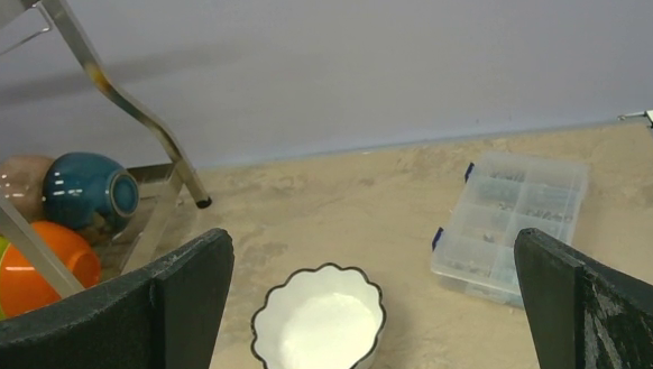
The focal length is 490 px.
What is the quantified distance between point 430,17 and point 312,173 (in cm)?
28.2

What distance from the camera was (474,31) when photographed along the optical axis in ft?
2.122

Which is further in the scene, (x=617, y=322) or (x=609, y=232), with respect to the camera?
(x=609, y=232)

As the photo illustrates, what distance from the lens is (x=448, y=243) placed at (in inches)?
20.94

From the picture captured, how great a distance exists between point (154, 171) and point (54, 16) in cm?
27.3

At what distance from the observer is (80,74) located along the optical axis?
0.777 m

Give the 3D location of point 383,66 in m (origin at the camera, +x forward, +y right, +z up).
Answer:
(0.699, 0.083, 0.170)

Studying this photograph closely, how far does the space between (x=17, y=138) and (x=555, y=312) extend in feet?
3.158

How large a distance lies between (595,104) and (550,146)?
0.109 meters

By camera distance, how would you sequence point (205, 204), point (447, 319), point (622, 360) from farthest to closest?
point (205, 204), point (447, 319), point (622, 360)

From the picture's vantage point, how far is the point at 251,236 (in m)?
0.679

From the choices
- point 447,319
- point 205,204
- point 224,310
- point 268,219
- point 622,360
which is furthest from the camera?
point 205,204

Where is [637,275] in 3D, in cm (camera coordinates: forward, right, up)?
(48.4, 33.1, -9.7)

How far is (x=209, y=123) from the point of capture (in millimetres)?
805

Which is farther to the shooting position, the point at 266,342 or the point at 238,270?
the point at 238,270

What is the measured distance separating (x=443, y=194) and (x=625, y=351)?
57.8cm

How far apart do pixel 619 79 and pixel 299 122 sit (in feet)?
1.581

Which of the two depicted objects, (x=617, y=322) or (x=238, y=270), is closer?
(x=617, y=322)

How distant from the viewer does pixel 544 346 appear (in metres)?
0.120

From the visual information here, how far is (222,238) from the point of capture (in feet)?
0.476

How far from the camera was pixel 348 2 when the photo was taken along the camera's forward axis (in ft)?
2.123

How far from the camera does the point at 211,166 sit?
0.845 metres

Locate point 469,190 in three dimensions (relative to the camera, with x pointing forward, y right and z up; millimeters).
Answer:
(584, 176, -7)
